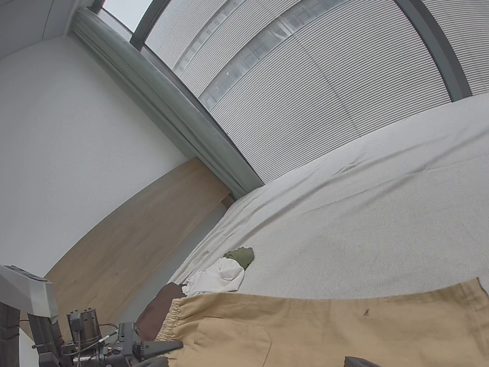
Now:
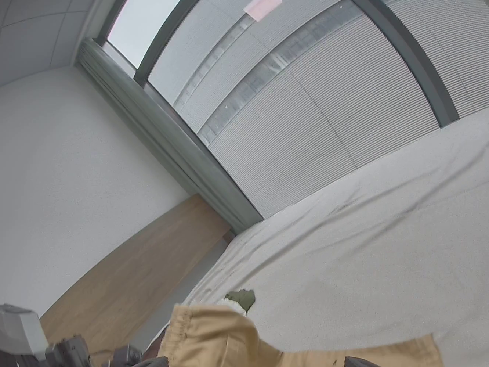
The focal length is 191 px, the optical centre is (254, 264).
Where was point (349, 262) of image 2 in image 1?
[355, 217]
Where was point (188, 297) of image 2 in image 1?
[186, 261]
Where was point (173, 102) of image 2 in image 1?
[173, 66]
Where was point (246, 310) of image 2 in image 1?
[245, 267]
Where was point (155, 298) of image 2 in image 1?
[152, 262]
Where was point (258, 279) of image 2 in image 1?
[258, 238]
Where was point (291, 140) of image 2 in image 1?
[296, 103]
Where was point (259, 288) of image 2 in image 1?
[258, 246]
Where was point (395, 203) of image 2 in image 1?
[403, 164]
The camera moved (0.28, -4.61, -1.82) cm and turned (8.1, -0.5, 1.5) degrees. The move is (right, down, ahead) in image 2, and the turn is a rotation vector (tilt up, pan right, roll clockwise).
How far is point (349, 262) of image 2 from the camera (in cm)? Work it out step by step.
Match in image 1: (355, 217)
Lens distortion: too large to triangulate
Depth: about 38.7 cm
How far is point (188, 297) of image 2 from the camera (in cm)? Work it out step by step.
Match in image 1: (186, 261)
Lens distortion: small
With the camera's turn undone = (186, 261) rotated by (-8.1, 0.5, -1.5) degrees = (188, 290)
Shift in y = 290 - 297 = -7 px, too small to triangulate
Depth: about 98.9 cm
